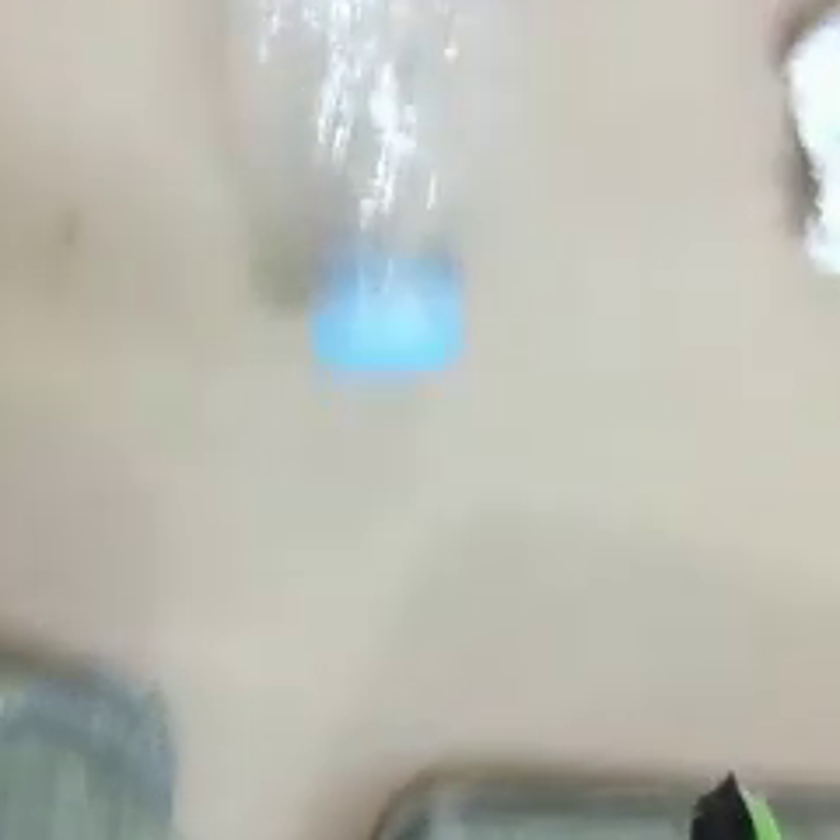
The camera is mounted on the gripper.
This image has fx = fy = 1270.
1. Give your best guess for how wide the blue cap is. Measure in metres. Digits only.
0.029
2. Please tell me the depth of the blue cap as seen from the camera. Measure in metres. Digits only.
0.252
